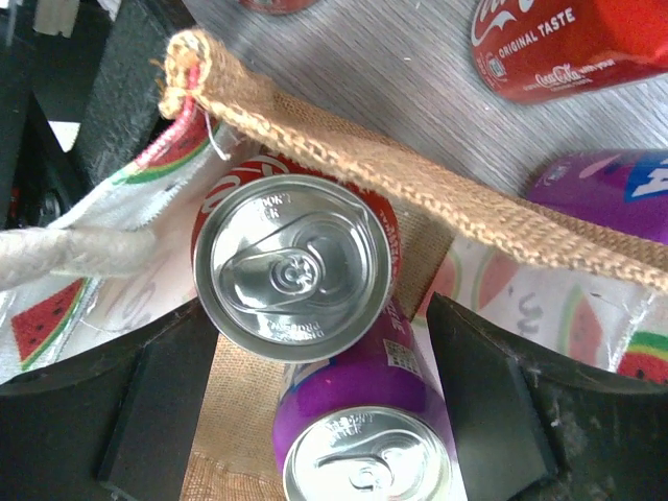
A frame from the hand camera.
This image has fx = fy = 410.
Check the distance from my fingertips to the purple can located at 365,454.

approximately 5.1 cm

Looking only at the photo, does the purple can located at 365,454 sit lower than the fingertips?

yes

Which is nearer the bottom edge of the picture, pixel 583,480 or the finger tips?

pixel 583,480

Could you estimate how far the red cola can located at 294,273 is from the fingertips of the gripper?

approximately 4.0 cm

